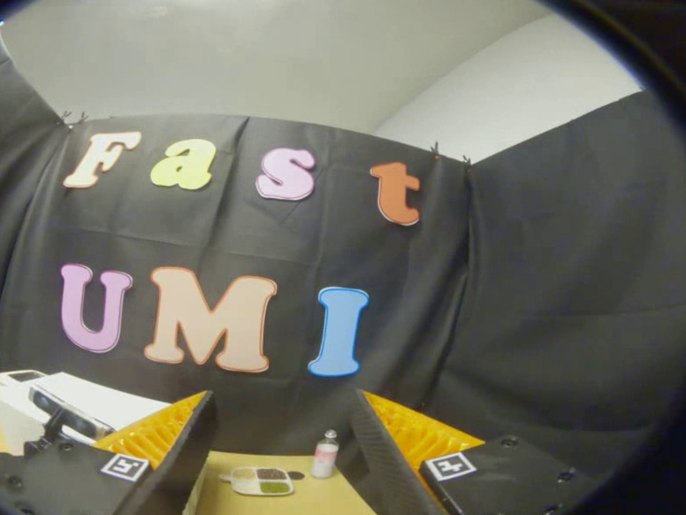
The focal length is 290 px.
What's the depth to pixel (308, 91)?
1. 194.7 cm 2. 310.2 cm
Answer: 1
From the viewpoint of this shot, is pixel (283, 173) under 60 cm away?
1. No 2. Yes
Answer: 1
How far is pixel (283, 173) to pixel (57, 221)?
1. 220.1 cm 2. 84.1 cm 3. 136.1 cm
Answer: 2
